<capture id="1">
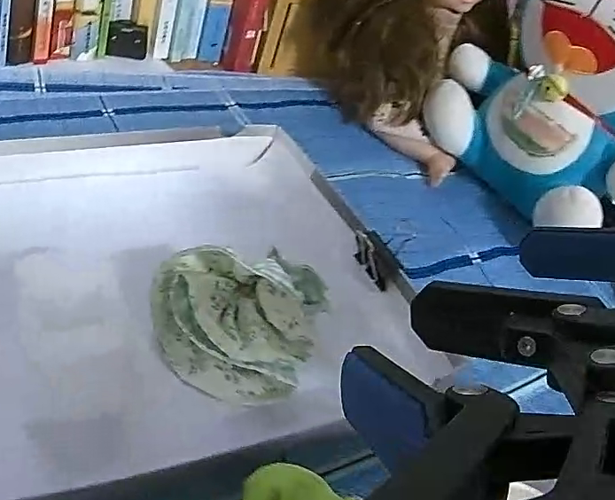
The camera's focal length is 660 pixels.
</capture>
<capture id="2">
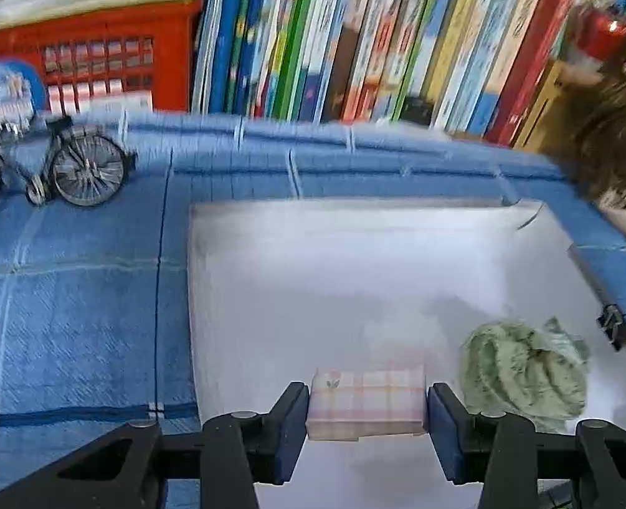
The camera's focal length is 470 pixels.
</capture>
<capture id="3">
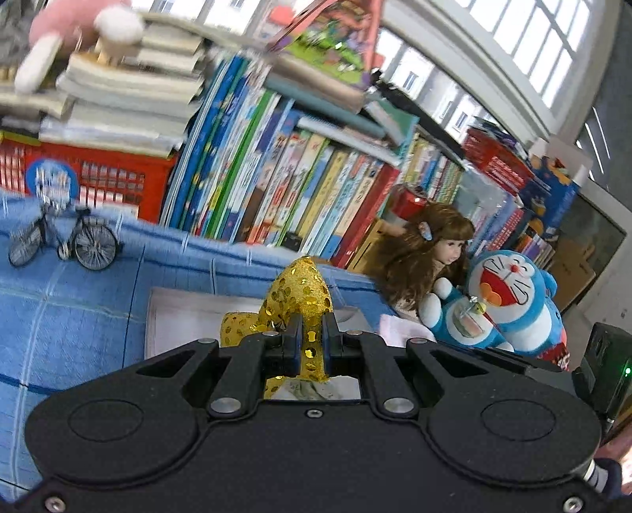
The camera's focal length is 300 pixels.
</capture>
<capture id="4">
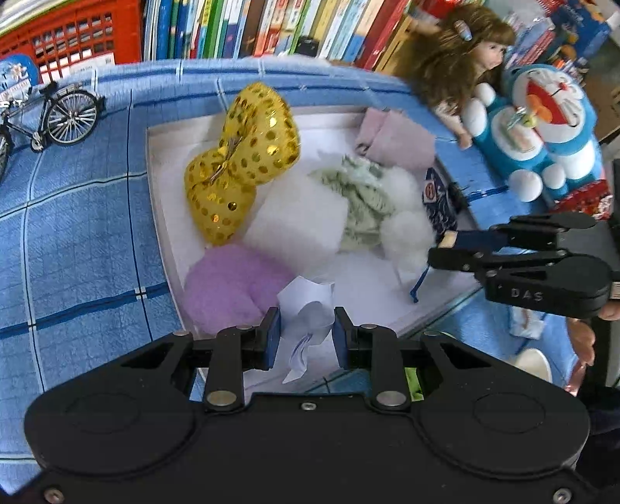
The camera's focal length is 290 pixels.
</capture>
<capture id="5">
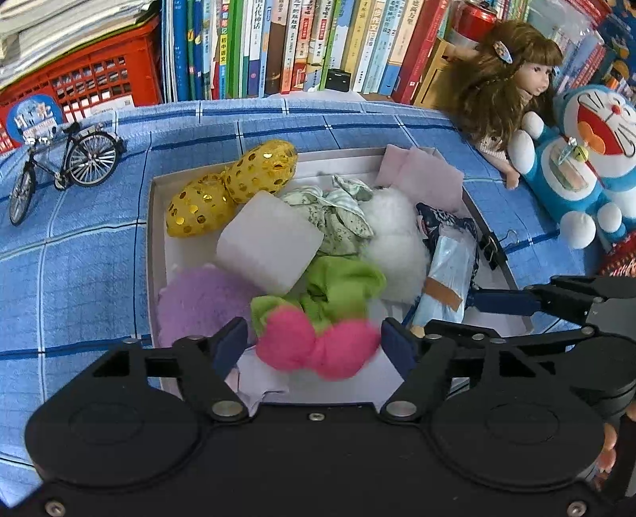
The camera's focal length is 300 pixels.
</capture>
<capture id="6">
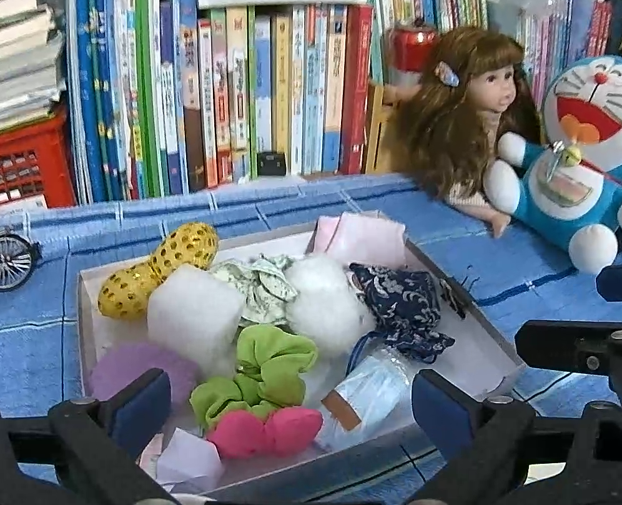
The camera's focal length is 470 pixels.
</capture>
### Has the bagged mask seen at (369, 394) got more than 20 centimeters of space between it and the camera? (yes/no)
Yes

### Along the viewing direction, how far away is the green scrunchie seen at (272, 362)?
28.5 centimeters

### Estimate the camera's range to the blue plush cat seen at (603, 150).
42.1 centimeters

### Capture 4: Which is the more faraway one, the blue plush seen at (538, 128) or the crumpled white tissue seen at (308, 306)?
The blue plush

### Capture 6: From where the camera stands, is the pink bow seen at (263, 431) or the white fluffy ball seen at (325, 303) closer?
The pink bow

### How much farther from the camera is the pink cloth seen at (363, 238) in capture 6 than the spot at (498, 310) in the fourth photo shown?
12.5 centimeters

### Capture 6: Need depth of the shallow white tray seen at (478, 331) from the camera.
35.8 centimeters

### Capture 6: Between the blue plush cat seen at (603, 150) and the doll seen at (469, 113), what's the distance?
16.8 centimeters

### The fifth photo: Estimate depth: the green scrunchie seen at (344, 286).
18.4 centimeters

